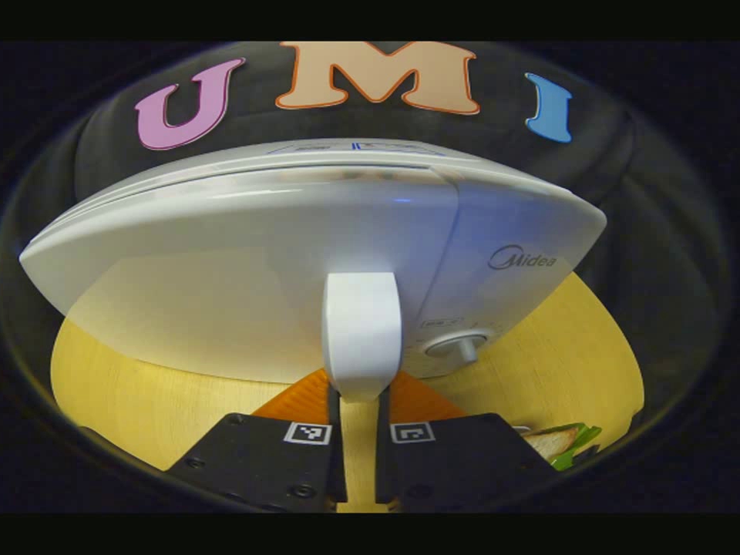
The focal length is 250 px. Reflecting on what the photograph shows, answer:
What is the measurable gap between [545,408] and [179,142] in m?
0.779

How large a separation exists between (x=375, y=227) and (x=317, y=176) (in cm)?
2.6

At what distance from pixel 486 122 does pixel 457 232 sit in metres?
0.462

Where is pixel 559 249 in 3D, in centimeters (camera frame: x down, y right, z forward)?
(-1.6, 9.3, 9.4)

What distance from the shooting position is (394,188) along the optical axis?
0.071m

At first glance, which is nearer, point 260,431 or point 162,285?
point 260,431

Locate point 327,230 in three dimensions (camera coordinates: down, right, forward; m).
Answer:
(-0.017, -0.014, 0.077)

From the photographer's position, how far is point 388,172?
2.93 inches

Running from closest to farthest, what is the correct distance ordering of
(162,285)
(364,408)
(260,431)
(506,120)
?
(260,431) < (162,285) < (364,408) < (506,120)

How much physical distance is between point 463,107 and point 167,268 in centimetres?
50.4

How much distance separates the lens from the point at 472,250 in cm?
8.9

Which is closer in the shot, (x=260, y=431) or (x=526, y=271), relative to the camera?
(x=260, y=431)

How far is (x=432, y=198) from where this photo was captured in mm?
72

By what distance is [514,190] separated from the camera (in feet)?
0.242

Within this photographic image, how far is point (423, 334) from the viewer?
0.135 metres

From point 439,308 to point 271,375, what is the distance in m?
0.153

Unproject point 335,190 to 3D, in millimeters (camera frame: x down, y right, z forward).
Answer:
(-30, -10, 69)

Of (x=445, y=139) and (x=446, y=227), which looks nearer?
(x=446, y=227)

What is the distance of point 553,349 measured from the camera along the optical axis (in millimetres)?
262

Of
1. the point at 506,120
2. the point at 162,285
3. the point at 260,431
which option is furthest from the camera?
the point at 506,120

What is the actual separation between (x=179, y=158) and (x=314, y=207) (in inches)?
20.77

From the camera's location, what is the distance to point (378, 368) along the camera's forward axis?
0.278 ft

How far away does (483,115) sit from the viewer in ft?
1.102
